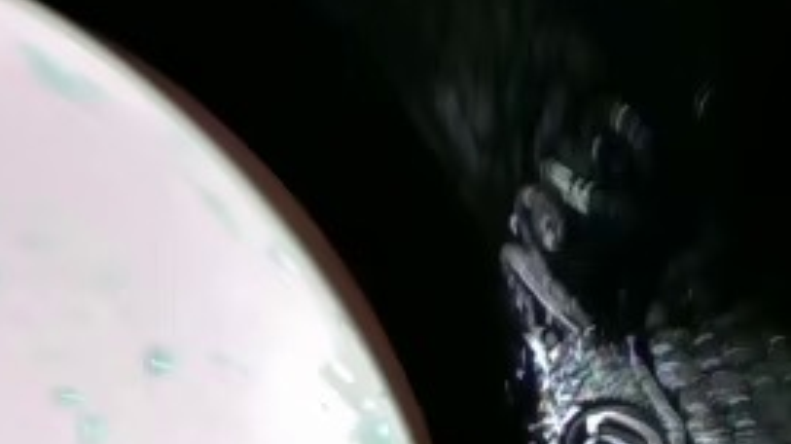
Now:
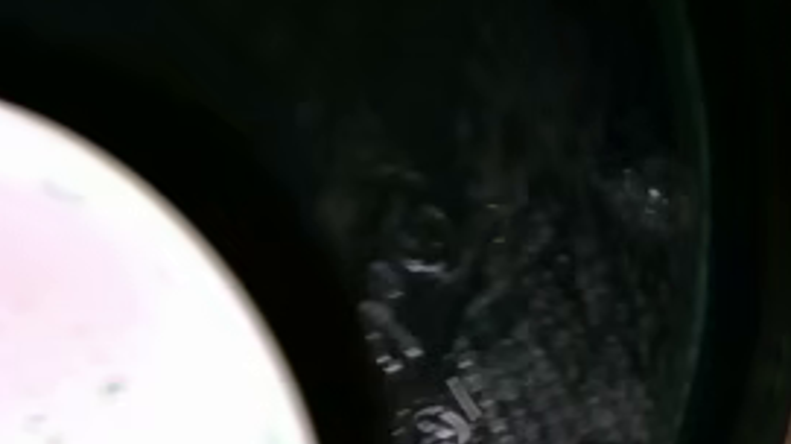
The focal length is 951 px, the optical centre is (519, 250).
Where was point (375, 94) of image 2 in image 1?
out of view
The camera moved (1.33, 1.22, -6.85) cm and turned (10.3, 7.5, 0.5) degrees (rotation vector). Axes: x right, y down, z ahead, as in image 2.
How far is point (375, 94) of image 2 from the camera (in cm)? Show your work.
Match in image 1: out of view, so can't triangulate
Depth by eye ≈ 18.6 cm
